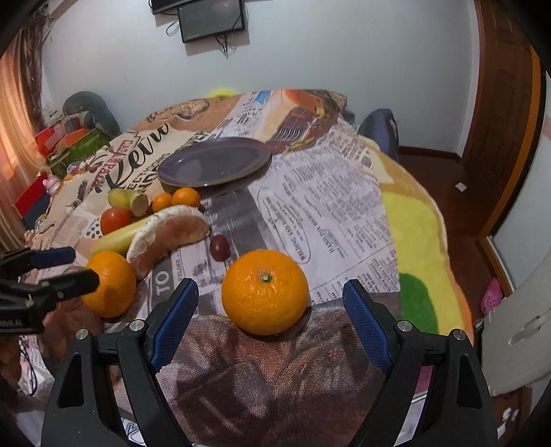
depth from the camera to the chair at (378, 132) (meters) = 1.152
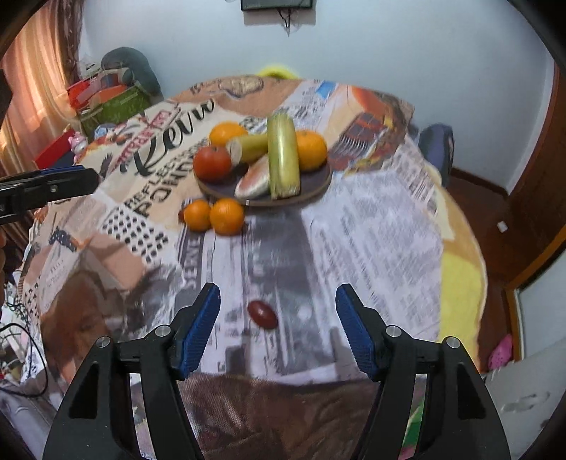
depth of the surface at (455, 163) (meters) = 1.194
